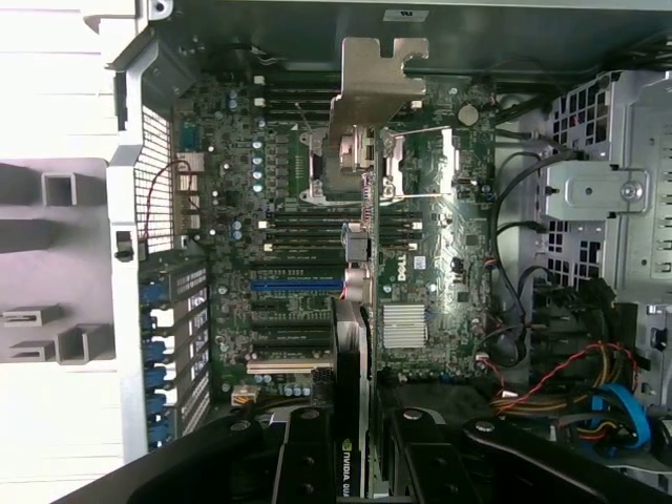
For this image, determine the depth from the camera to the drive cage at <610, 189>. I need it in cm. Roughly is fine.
34 centimeters
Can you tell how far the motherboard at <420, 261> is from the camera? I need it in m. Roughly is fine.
0.41 meters
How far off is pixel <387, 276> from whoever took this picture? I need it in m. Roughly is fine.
0.42 meters
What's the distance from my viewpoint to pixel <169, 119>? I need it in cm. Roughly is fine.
36 centimeters
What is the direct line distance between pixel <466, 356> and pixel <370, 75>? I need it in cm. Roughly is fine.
37 centimeters
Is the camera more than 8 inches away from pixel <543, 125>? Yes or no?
yes
